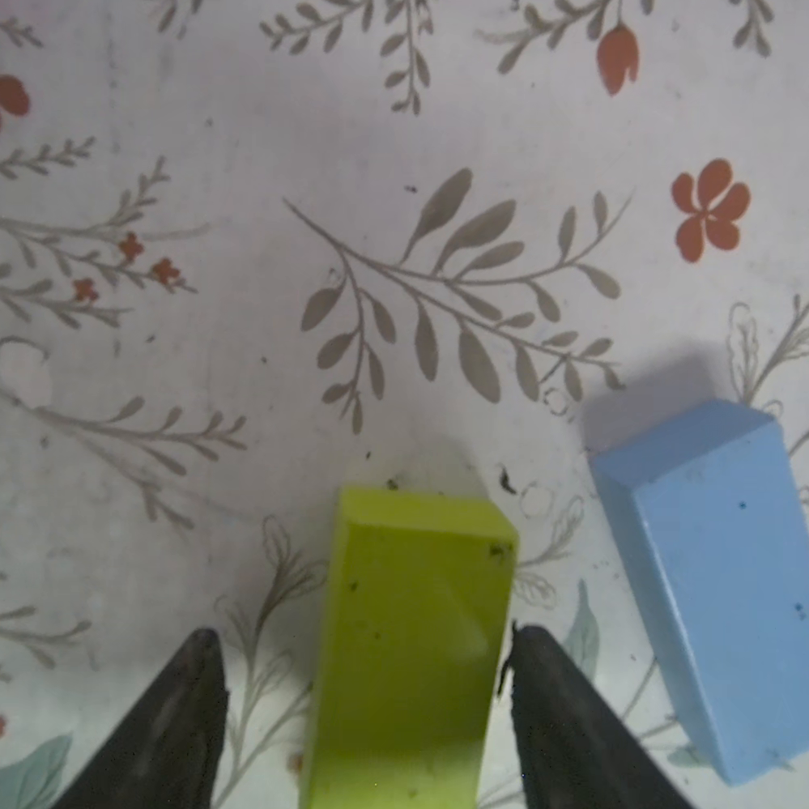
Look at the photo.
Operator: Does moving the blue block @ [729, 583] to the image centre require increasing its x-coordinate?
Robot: no
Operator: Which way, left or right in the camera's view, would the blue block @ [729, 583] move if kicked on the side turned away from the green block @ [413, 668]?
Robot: left
